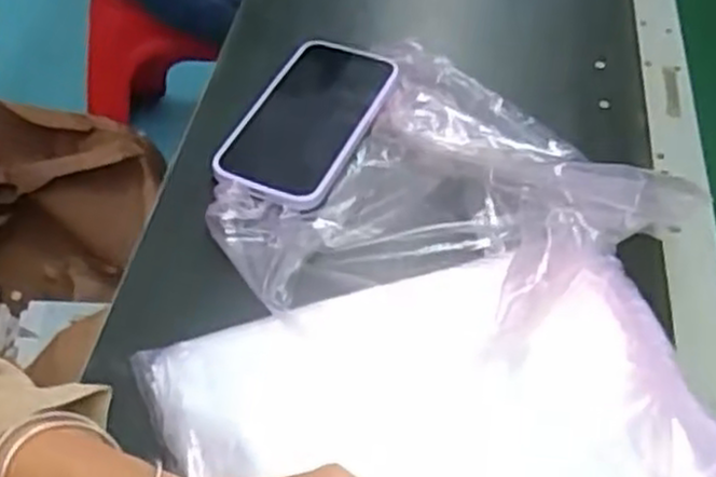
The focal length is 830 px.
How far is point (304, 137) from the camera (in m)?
0.547
